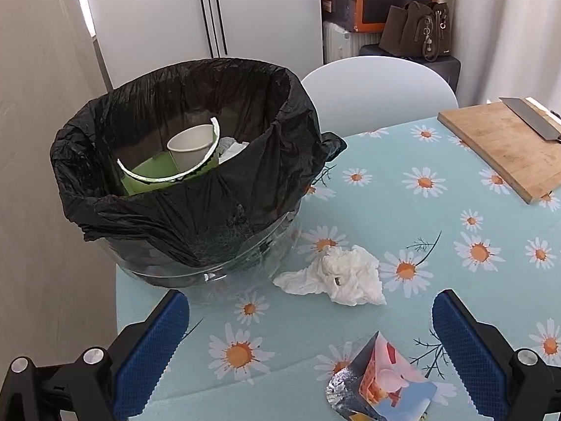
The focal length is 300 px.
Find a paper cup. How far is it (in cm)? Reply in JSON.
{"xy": [192, 146], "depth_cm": 32.4}
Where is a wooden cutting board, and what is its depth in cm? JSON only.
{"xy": [512, 148], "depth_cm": 45.5}
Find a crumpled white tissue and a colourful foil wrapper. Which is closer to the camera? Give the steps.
Crumpled white tissue: pixel (345, 277), depth ≈ 29.0 cm
Colourful foil wrapper: pixel (384, 390), depth ≈ 22.1 cm
Compare the depths: 22.1 < 29.0
Closer: colourful foil wrapper
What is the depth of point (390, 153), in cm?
47.6
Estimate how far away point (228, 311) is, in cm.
30.5
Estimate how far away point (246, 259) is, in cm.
26.0
